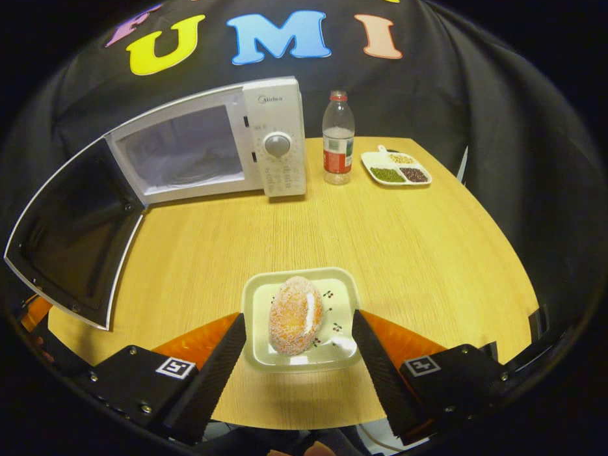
Which of the sugar-crusted bun at (x=296, y=315) and the pale square tray at (x=258, y=296) is at the front, depth-wise?
The sugar-crusted bun
What's the z-distance of point (x=346, y=159) from the camera?
15.4 inches
What is the depth value of point (x=196, y=321)?
9.1 inches
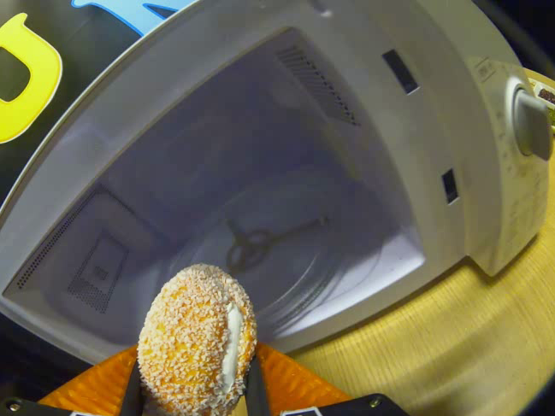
Which of point (x=393, y=229) and point (x=94, y=120) is at the front, depth-wise?
Point (x=94, y=120)
What's the z-distance of the crumbed bun at (x=194, y=345) from the camera?
3.8 inches
What is the depth value of point (x=232, y=348)?
4.1 inches
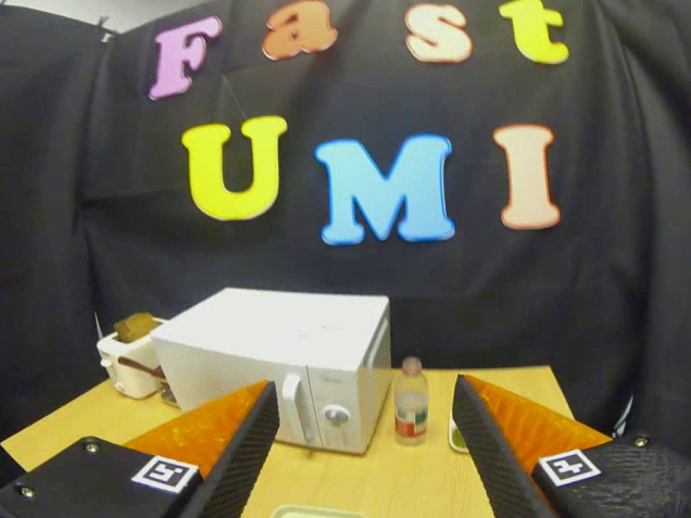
Which of the white microwave at (x=273, y=355) and point (x=396, y=177) is at the front, depth-wise?
The white microwave at (x=273, y=355)
What's the z-distance of the bottle at (x=409, y=402) from the camera?
20.5 inches
What is the depth value of point (x=549, y=470)?
2.4 inches
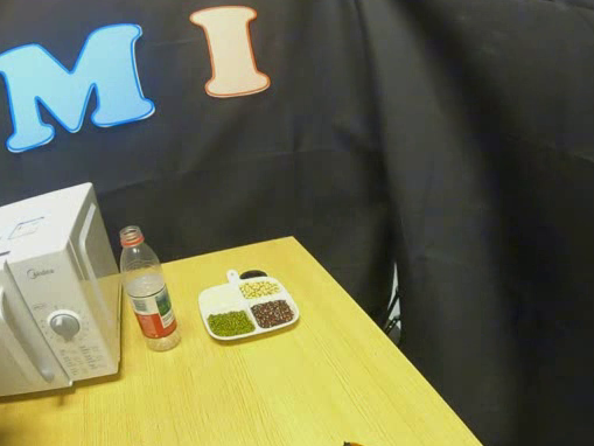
Which of the microwave at (x=5, y=298) and the bottle at (x=148, y=292) is at the front, depth-wise?
The microwave
What's the z-distance of the wooden table at (x=261, y=420) from the camera?
15.7 inches
What is the depth value of point (x=219, y=343)?
21.3 inches
